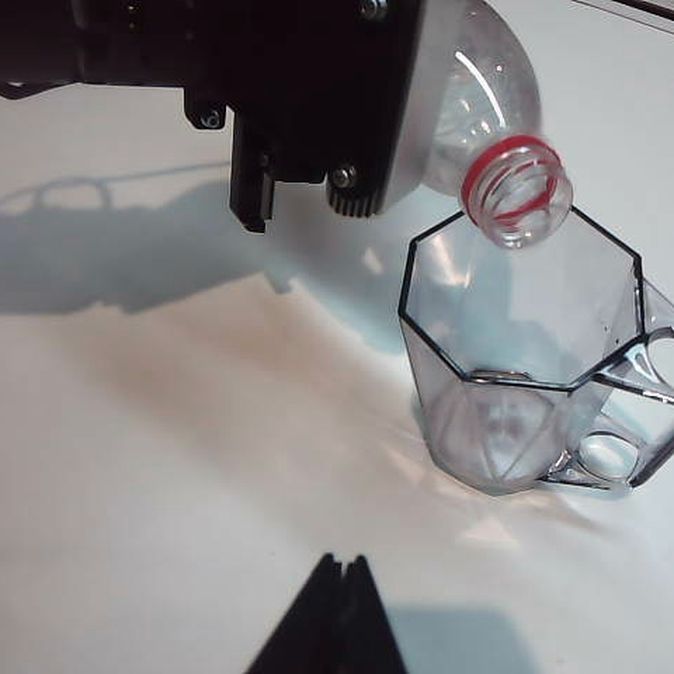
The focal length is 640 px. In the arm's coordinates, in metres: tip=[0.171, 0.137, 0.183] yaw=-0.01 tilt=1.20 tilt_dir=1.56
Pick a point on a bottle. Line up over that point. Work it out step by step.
Bottle: at (490, 160)
Where the gripper would land: below the picture
Offset right in the picture ≈ 0.032 m
Offset up in the picture ≈ 0.132 m
Picture right, in the arm's axes = (cos(yaw), sin(yaw)) = (cos(-0.01), sin(-0.01)) = (1.000, -0.010)
Picture up, in the arm's axes = (-sin(yaw), cos(yaw)) = (0.010, 1.000)
Move = offset right · picture right + offset up · picture up = 0.032 · (1.000, -0.010) + 0.132 · (0.010, 1.000) = (0.033, 0.132) m
New position = tip + move = (0.171, 0.137) + (0.033, 0.132) = (0.204, 0.269) m
Distance to move = √(0.033² + 0.132²) = 0.136 m
Lined up before the move (within 0.02 m)? 0.136 ≥ 0.02, so no
